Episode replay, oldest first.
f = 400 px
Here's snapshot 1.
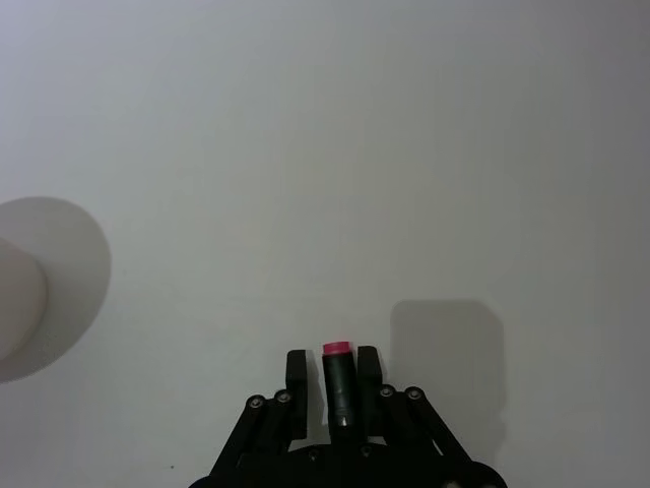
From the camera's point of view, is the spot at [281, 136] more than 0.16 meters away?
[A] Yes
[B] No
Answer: [A] Yes
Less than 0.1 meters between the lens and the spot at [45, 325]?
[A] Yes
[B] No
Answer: [B] No
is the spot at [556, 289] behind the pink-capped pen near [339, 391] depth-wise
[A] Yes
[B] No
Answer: [A] Yes
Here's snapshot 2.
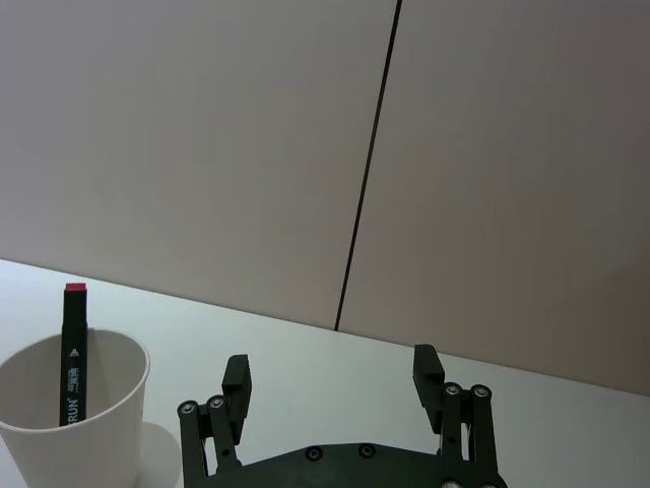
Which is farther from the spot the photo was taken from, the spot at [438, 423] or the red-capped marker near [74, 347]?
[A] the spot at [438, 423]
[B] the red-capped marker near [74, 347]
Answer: [B] the red-capped marker near [74, 347]
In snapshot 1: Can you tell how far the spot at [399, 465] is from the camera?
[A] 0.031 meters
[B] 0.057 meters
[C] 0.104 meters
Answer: [C] 0.104 meters
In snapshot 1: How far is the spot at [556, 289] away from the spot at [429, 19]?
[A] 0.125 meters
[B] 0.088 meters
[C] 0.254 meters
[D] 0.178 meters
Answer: [D] 0.178 meters
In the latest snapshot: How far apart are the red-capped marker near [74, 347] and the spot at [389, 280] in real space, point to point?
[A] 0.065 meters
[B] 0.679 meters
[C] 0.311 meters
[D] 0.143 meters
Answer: [C] 0.311 meters
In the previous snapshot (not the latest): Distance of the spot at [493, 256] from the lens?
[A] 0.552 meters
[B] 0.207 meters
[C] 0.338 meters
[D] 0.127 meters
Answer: [B] 0.207 meters
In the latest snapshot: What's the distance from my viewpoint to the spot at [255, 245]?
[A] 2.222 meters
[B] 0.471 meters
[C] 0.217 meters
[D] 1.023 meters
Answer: [B] 0.471 meters
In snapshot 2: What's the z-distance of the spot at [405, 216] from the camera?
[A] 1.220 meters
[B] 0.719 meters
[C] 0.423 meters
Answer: [C] 0.423 meters
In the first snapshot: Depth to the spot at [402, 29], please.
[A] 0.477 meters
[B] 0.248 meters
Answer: [B] 0.248 meters
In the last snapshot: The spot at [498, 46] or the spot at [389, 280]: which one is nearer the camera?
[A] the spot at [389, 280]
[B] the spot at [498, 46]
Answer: [B] the spot at [498, 46]
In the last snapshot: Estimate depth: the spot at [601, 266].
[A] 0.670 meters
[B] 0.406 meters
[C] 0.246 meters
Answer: [B] 0.406 meters
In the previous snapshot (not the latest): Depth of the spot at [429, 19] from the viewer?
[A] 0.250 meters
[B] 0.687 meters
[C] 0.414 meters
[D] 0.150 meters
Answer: [A] 0.250 meters
